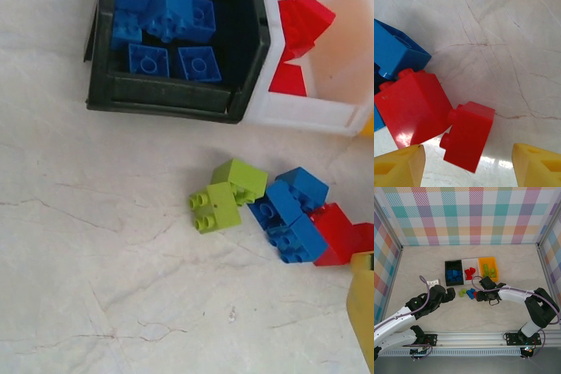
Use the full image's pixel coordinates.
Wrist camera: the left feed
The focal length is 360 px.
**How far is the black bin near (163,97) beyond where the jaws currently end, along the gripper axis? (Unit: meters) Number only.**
0.180

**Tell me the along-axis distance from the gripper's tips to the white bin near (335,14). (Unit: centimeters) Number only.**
27.0

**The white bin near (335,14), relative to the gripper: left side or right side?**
right

